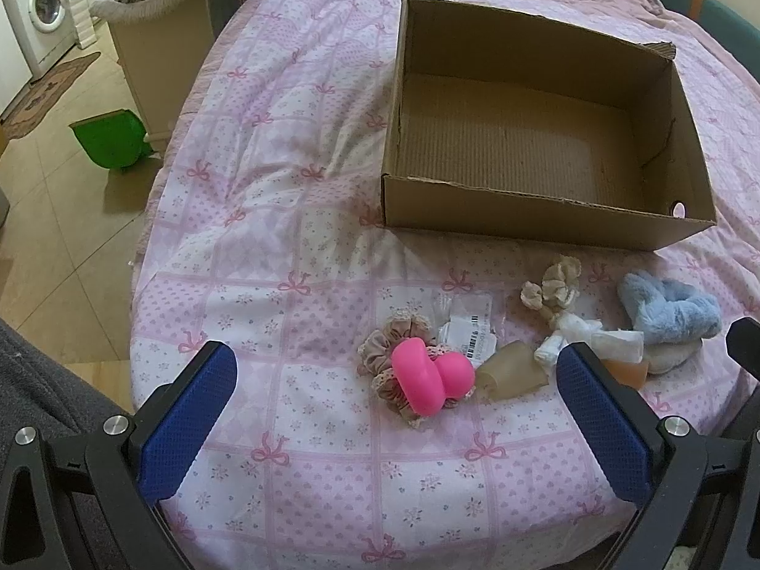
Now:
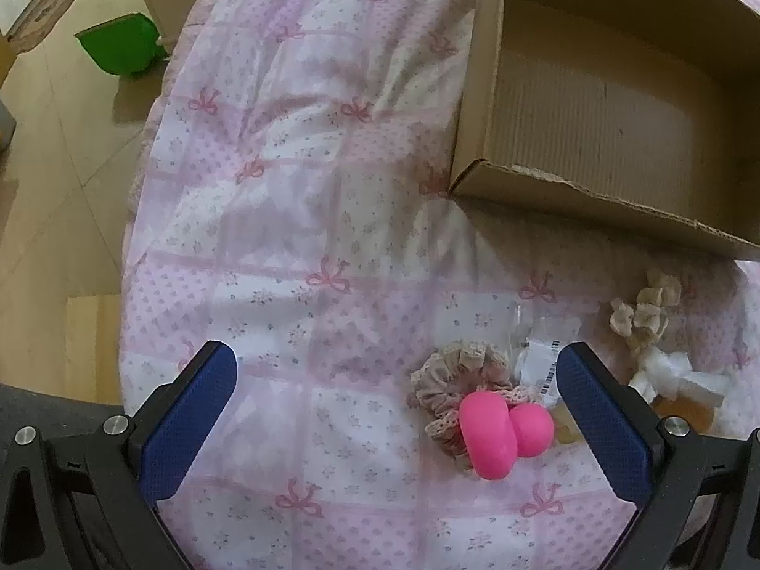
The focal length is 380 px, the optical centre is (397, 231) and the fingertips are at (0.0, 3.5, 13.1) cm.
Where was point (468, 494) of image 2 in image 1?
[416, 442]
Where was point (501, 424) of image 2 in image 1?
[425, 365]
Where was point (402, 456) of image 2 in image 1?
[355, 410]
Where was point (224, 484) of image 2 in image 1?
[209, 446]
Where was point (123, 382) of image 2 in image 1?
[134, 359]
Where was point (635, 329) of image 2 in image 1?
[545, 302]
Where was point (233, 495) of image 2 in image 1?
[217, 454]
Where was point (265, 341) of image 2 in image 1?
[246, 331]
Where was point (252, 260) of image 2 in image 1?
[237, 276]
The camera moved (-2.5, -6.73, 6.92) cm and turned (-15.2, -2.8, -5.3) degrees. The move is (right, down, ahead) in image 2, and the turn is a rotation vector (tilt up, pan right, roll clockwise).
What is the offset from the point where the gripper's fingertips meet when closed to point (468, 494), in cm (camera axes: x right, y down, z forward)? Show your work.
Match in image 1: (416, 442)
Lens distortion: too large to triangulate
Depth by eye ~ 16.3 cm
Right of the camera ~ 3.8 cm
Down from the camera ~ 13.9 cm
Offset = (right, down, depth) - fingertips = (3.8, 13.9, 16.3) - (0.0, 3.5, 13.1) = (3.8, 10.4, 3.2) cm
Would the fingertips close on that exact spot? no
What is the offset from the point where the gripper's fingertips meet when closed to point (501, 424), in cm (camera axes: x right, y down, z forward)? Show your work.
Match in image 1: (425, 365)
Lens distortion: too large to triangulate
Depth by eye ~ 14.4 cm
Right of the camera ~ 4.5 cm
Down from the camera ~ 8.3 cm
Offset = (right, down, depth) - fingertips = (4.5, 8.3, 14.4) - (0.0, 3.5, 13.1) = (4.5, 4.8, 1.3) cm
Would the fingertips close on that exact spot? no
